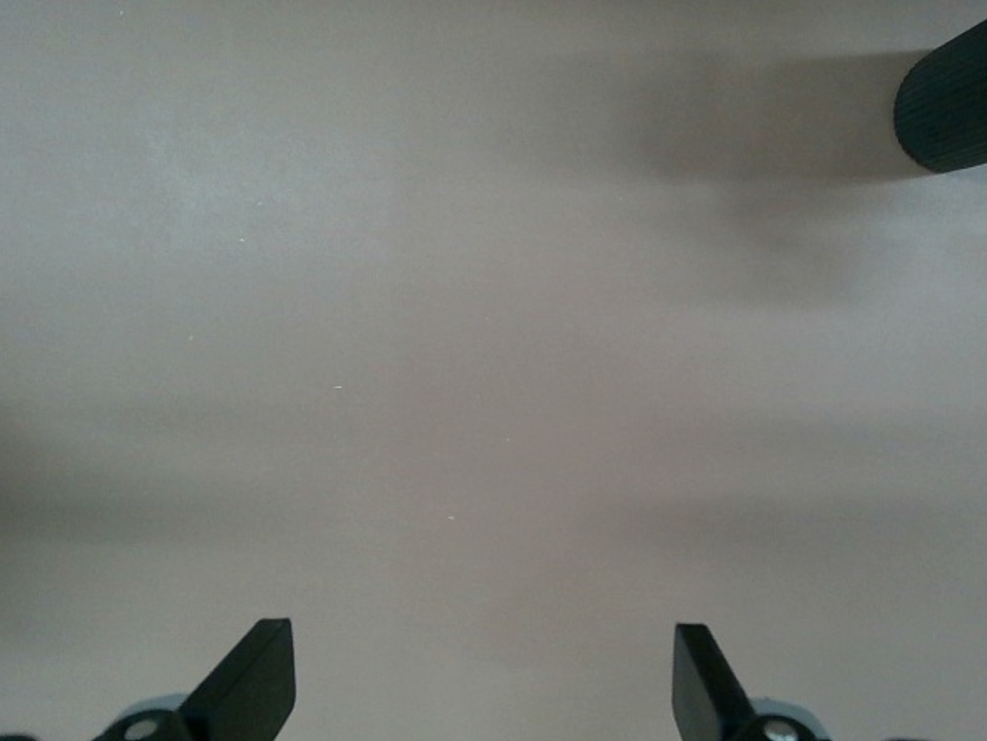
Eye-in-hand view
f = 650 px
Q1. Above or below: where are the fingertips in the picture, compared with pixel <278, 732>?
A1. above

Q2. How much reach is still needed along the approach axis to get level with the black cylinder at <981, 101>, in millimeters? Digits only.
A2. 259

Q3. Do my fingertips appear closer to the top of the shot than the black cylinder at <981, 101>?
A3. no

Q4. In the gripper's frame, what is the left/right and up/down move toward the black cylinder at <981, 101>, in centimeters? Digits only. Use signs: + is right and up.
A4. (+29.2, +21.9)

